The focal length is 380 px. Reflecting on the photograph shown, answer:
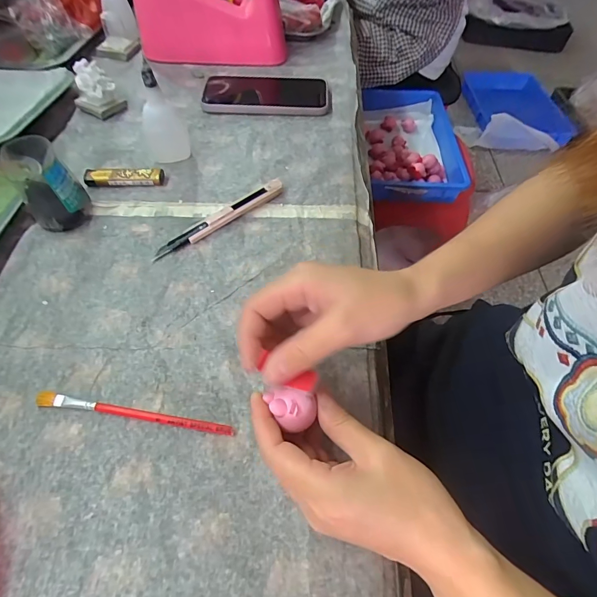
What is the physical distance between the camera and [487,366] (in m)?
0.404

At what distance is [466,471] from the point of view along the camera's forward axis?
14.93 inches

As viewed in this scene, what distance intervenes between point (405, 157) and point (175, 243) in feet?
2.107

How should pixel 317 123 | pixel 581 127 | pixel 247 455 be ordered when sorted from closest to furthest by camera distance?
pixel 247 455 → pixel 317 123 → pixel 581 127

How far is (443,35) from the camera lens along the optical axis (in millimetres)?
895

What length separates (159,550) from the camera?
224 millimetres

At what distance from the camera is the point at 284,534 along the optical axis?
229 millimetres

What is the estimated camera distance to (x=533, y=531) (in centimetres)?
34.0

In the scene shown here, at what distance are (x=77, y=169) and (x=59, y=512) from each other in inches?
13.77

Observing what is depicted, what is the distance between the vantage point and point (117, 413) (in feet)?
0.874

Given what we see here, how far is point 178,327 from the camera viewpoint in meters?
0.309

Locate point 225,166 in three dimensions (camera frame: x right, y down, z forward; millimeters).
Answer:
(-83, -149, 424)

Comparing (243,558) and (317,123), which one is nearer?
(243,558)

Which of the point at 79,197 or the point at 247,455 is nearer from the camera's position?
the point at 247,455

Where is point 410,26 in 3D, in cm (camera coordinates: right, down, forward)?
(26.0, -63.3, 87.5)

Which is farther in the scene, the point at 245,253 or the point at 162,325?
the point at 245,253

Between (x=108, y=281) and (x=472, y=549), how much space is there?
32.6cm

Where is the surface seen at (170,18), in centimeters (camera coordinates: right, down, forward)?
(-18.4, -40.0, 53.8)

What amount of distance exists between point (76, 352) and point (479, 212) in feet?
3.057

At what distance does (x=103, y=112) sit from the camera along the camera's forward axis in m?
0.470

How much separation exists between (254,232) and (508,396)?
314 mm

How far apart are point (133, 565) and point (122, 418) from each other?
89mm

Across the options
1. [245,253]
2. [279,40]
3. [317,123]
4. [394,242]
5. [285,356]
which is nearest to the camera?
[285,356]
